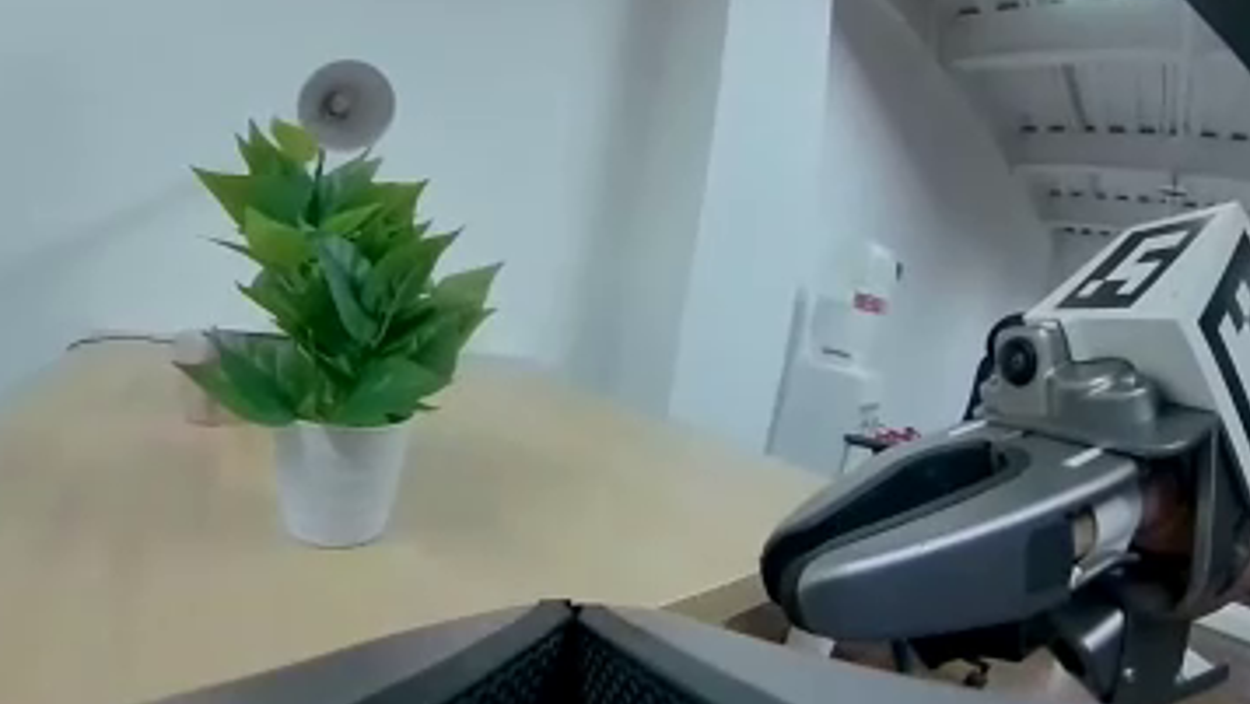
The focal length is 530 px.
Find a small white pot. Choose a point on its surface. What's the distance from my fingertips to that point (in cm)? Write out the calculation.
Where the fingertips would meet: at (596, 605), depth ≈ 11.0 cm
Small white pot: at (341, 485), depth ≈ 33.3 cm
Forward = object depth - fingertip depth = 33.3 - 11.0 = 22.3 cm
Right of the fingertips ≈ -15.5 cm
Down from the fingertips ≈ 2.9 cm
Total distance = √(forward² + right² + down²) = √(22.3² + (-15.5)² + 2.9²) = 27.3 cm
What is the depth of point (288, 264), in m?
0.30
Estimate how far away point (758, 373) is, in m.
1.57
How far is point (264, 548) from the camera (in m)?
0.33
